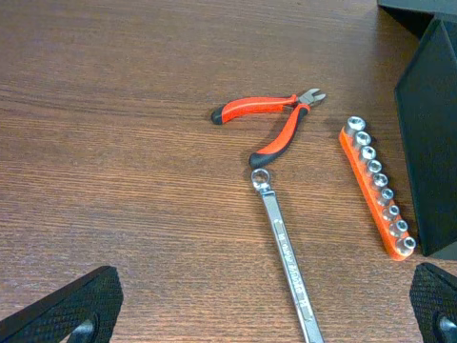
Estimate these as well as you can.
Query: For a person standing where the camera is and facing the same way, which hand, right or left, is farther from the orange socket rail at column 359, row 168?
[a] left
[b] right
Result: a
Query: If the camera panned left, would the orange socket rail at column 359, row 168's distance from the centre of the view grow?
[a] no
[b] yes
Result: b
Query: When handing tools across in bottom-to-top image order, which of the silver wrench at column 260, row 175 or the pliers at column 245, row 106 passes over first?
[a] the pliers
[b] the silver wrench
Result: b
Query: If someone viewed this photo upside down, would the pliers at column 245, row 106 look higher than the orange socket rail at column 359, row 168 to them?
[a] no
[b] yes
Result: a
